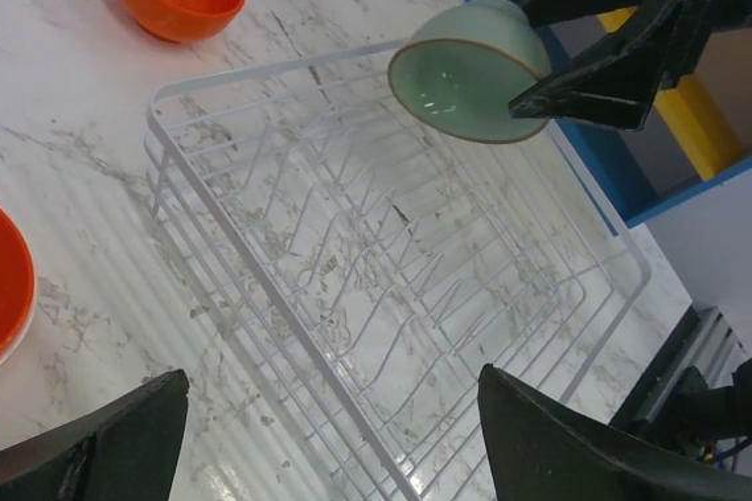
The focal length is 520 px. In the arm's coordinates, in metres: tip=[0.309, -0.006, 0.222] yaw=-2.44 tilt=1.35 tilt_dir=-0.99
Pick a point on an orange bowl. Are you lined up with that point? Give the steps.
Orange bowl: at (180, 20)
Spot straight below the gripper: (170, 475)
Error right in the picture ~ -0.049 m
Error up in the picture ~ 0.329 m
Picture right, in the arm's axes = (cos(yaw), sin(yaw)) = (cos(-2.44), sin(-2.44)) = (-0.764, -0.645)
Picture up, in the arm's axes = (-sin(yaw), cos(yaw)) = (0.645, -0.764)
Move = error right * picture right + error up * picture up = -0.049 * (-0.764, -0.645) + 0.329 * (0.645, -0.764) = (0.250, -0.220) m
Target = tip + move = (0.309, -0.006) + (0.250, -0.220) = (0.559, -0.226) m
Length of the move = sqrt(0.250**2 + (-0.220)**2) = 0.333 m
Lined up (within 0.02 m)? 0.333 >= 0.02, so no
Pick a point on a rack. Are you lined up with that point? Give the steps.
Rack: at (374, 255)
Spot straight below the gripper: (170, 475)
Error right in the picture ~ 0.160 m
Error up in the picture ~ 0.210 m
Picture right, in the arm's axes = (cos(yaw), sin(yaw)) = (cos(-2.44), sin(-2.44)) = (-0.764, -0.645)
Picture up, in the arm's axes = (-sin(yaw), cos(yaw)) = (0.645, -0.764)
Move = error right * picture right + error up * picture up = 0.160 * (-0.764, -0.645) + 0.210 * (0.645, -0.764) = (0.013, -0.264) m
Target = tip + move = (0.309, -0.006) + (0.013, -0.264) = (0.322, -0.270) m
Length of the move = sqrt(0.013**2 + (-0.264)**2) = 0.264 m
Lined up (within 0.02 m)? 0.264 >= 0.02, so no
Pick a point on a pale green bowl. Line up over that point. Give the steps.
Pale green bowl: at (456, 76)
Spot straight below the gripper: (170, 475)
Error right in the picture ~ 0.135 m
Error up in the picture ~ 0.270 m
Picture right, in the arm's axes = (cos(yaw), sin(yaw)) = (cos(-2.44), sin(-2.44)) = (-0.764, -0.645)
Picture up, in the arm's axes = (-sin(yaw), cos(yaw)) = (0.645, -0.764)
Move = error right * picture right + error up * picture up = 0.135 * (-0.764, -0.645) + 0.270 * (0.645, -0.764) = (0.071, -0.293) m
Target = tip + move = (0.309, -0.006) + (0.071, -0.293) = (0.380, -0.299) m
Length of the move = sqrt(0.071**2 + (-0.293)**2) = 0.301 m
Lined up already (within 0.02 m)? 0.301 >= 0.02, so no
